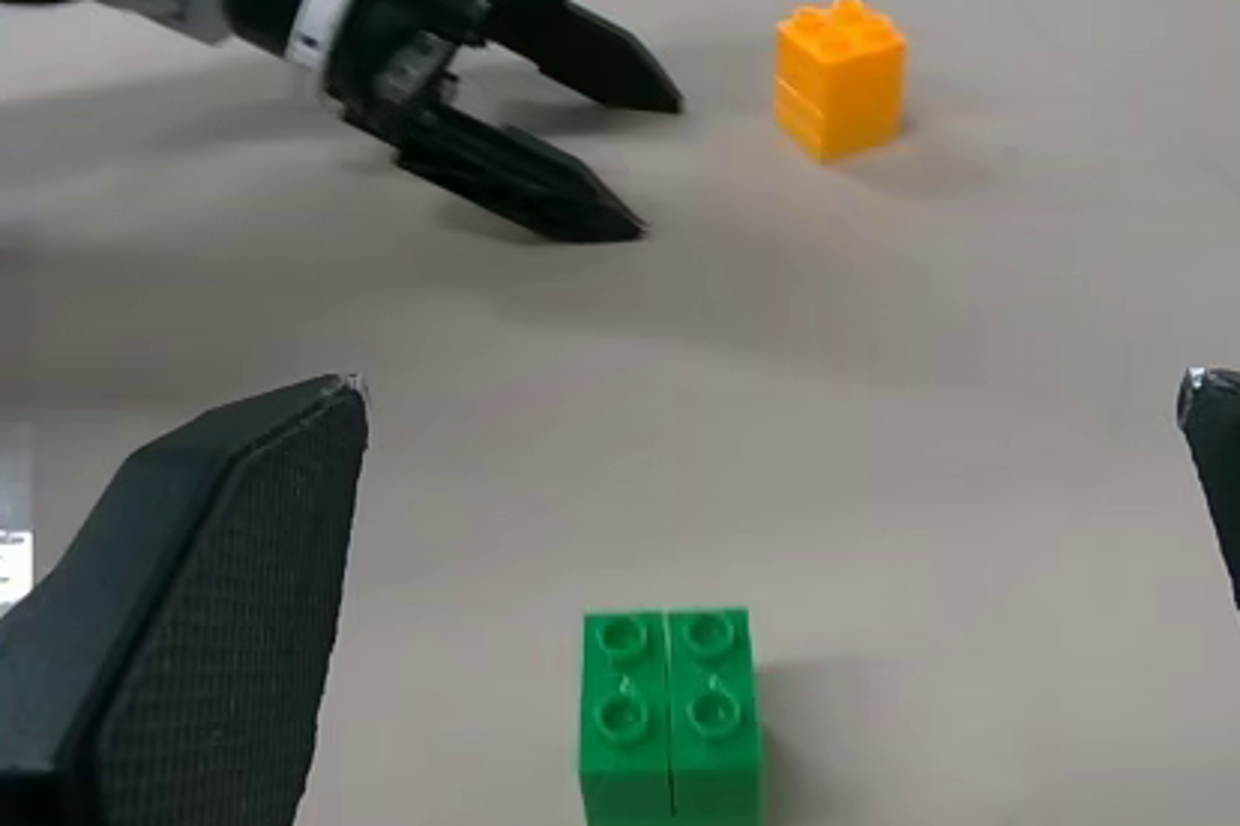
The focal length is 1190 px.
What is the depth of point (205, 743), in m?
0.07
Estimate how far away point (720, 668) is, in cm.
20.1
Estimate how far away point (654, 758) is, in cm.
19.0
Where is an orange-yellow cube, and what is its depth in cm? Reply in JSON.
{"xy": [840, 58], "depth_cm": 35.4}
